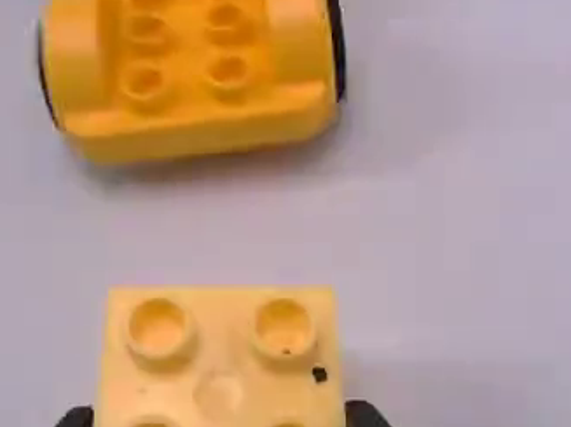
the spot at pixel column 16, row 265 distance from the loose pale yellow block located at column 224, row 396 ... 7.0 cm
the spot at pixel column 491, row 227 depth value ... 13.6 cm
distance from camera to the loose pale yellow block located at column 224, row 396 ... 8.8 cm
the spot at pixel column 68, row 246 z distance from camera ... 13.9 cm
farther from lens, the spot at pixel column 16, row 265 or the spot at pixel column 515, row 7 ... The spot at pixel column 515, row 7
